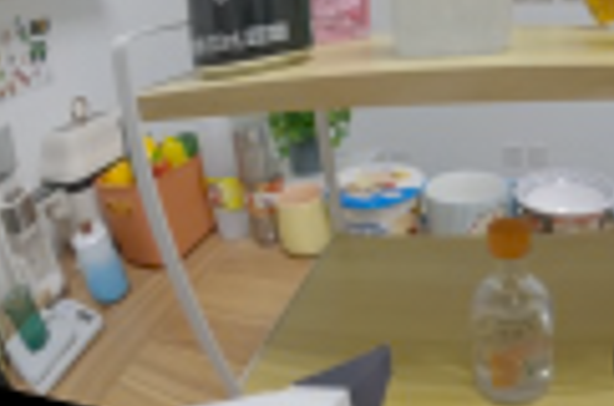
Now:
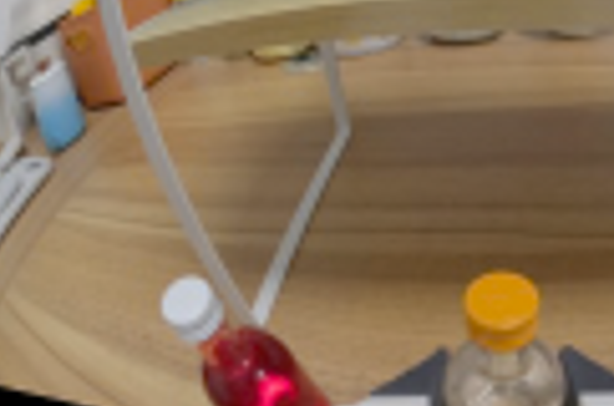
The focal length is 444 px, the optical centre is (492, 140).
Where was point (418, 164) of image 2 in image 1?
hidden
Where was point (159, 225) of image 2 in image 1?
out of view
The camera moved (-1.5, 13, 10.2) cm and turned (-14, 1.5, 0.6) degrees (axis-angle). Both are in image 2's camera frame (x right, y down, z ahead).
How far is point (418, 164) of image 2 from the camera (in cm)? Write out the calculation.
In image 1: hidden, so can't triangulate
Estimated depth ~ 32.1 cm
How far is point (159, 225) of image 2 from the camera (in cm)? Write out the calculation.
In image 1: out of view, so can't triangulate
Estimated depth ~ 26.0 cm
